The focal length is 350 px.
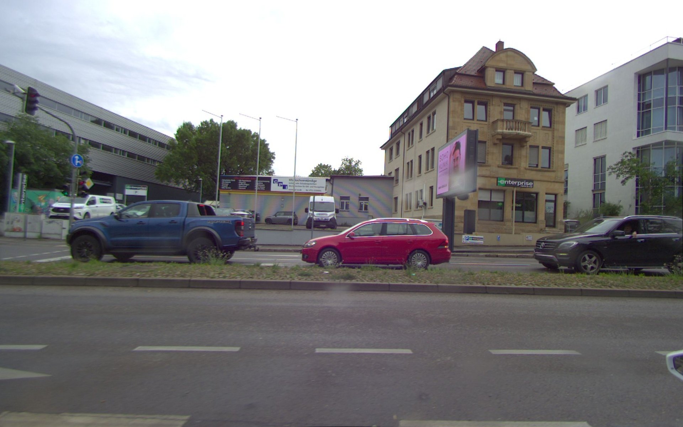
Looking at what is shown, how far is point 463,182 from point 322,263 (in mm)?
10173

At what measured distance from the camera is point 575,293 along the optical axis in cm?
728

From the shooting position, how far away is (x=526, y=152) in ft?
94.2

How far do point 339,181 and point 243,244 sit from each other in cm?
3378

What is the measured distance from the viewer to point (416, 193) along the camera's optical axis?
3378 cm

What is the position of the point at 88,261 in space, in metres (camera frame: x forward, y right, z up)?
(8.48, -6.19, -1.06)

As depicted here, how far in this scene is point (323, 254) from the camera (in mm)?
9971

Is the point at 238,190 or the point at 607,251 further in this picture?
the point at 238,190

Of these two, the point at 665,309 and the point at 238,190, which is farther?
the point at 238,190

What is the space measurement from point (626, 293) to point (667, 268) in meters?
2.64

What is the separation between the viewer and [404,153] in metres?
38.3

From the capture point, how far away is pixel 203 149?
196 ft

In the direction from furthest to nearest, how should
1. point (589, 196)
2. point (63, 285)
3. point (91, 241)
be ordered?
point (589, 196) → point (91, 241) → point (63, 285)

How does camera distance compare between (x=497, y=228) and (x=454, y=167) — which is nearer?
(x=454, y=167)

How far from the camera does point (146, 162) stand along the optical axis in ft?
212

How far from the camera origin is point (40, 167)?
1504 inches

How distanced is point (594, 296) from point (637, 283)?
1527 mm

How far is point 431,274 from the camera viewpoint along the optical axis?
310 inches

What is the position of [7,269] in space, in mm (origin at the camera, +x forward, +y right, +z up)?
(7202, -6924, -1053)

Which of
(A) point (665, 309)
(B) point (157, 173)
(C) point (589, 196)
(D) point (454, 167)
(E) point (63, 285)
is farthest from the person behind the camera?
(B) point (157, 173)

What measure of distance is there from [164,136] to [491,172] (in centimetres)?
6400

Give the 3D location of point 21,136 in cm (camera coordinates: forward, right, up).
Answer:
(3833, -3526, 835)

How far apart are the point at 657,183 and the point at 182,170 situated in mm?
61054
